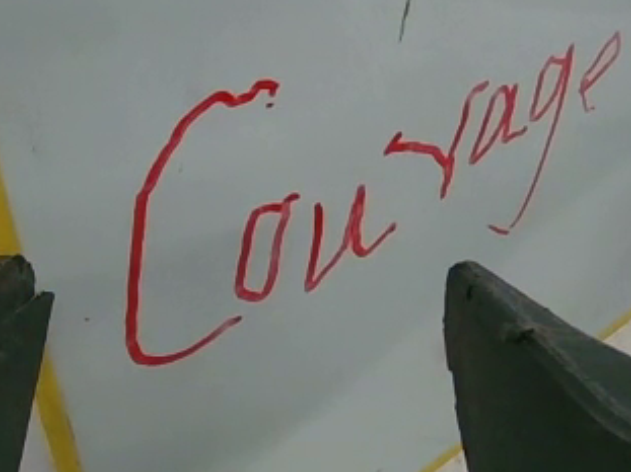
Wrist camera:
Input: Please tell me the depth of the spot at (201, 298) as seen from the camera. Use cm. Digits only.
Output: 20.4
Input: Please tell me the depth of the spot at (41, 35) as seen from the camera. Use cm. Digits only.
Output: 13.8
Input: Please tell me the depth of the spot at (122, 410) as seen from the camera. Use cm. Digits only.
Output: 20.6
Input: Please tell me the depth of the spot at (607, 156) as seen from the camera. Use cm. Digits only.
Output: 31.6
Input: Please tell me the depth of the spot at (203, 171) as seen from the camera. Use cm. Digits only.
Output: 18.0
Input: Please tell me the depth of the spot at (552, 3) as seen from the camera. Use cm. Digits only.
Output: 23.6
